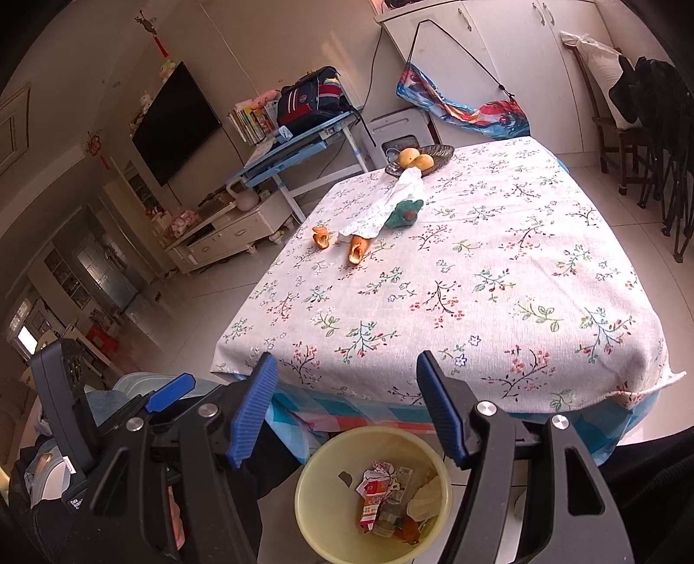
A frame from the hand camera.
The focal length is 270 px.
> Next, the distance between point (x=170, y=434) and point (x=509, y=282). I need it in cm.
About 24.6 centimetres
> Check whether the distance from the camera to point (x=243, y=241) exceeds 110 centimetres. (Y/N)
Y
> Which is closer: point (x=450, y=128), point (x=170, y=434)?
Point (x=170, y=434)
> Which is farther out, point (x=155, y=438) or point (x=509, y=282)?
Point (x=509, y=282)
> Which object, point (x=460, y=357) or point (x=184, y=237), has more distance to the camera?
Point (x=184, y=237)
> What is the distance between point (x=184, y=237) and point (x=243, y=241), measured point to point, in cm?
About 73.1 centimetres
